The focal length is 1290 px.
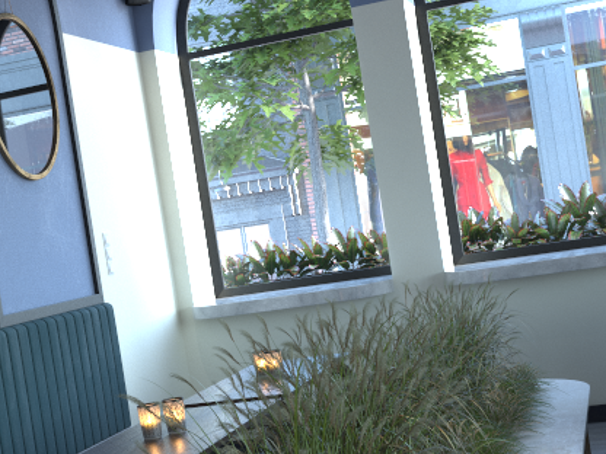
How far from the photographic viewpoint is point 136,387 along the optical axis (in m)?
7.43

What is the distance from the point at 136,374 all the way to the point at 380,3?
2.70 m

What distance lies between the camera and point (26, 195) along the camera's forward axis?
20.9 ft

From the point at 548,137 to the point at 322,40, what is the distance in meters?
1.58

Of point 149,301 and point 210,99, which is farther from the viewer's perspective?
point 210,99

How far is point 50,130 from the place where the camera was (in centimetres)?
676

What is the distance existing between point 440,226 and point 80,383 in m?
2.67

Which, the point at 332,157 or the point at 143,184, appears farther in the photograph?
the point at 332,157

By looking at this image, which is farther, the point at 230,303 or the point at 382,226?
the point at 382,226

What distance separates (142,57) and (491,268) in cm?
262

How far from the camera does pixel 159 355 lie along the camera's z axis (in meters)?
7.89

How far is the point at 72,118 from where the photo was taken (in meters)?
7.04

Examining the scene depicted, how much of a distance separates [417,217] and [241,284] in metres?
1.43

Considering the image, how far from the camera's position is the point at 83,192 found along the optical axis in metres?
7.04

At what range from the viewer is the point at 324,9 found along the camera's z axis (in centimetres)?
858

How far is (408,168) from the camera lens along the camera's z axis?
8.00m

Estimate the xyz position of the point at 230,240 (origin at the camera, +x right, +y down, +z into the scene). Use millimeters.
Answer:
(-491, 94, 8791)

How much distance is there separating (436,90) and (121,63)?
79.4 inches

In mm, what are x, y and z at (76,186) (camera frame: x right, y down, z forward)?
(-1241, -222, 7017)

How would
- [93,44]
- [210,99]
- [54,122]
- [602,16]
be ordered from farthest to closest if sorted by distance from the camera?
[210,99]
[602,16]
[93,44]
[54,122]

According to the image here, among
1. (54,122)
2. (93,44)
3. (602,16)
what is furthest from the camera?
(602,16)

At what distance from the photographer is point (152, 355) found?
7763 mm

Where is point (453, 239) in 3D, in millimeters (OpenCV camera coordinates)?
(954, 81, 8430)
